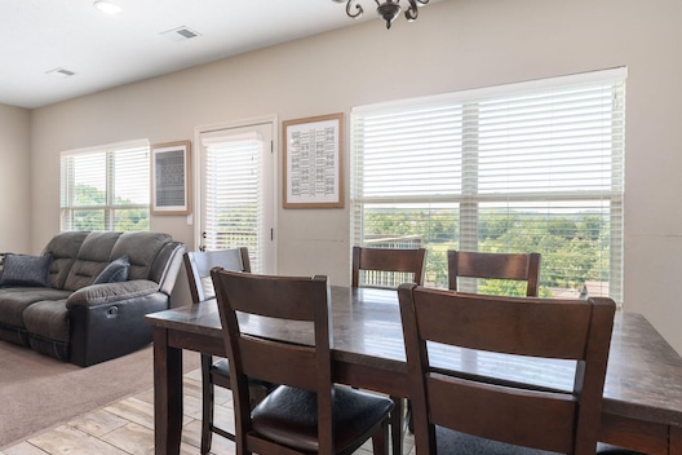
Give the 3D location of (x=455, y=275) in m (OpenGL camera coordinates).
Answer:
(0.58, -0.25, -2.10)

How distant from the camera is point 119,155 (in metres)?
4.75

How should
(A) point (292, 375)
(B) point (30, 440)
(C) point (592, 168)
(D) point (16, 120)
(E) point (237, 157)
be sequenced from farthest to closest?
(D) point (16, 120)
(E) point (237, 157)
(C) point (592, 168)
(B) point (30, 440)
(A) point (292, 375)

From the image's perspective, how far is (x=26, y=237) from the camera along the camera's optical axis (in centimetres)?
560

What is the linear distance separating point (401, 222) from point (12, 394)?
2902 millimetres

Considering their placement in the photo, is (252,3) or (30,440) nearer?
(30,440)

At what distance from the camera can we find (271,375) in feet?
4.08

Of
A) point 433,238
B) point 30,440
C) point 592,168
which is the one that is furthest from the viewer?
point 433,238

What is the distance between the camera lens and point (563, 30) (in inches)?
101

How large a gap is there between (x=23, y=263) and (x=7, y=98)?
2454 millimetres

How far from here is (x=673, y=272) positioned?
2.35 metres

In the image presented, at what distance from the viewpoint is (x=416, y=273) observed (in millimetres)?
2178

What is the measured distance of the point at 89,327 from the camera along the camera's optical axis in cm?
310

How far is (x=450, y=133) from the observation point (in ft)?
9.54

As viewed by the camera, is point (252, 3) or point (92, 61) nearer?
point (252, 3)

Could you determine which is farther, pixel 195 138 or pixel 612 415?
pixel 195 138

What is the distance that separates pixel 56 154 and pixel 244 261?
4683 mm

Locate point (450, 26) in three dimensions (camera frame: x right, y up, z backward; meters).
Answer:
(0.76, 1.41, -2.88)

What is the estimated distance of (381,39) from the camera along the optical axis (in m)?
3.11

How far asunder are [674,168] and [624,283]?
701 mm

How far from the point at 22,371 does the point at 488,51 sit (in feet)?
13.5

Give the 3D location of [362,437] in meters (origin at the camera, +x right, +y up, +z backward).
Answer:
(0.07, -0.69, -1.35)

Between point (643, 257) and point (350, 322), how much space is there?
1948 mm
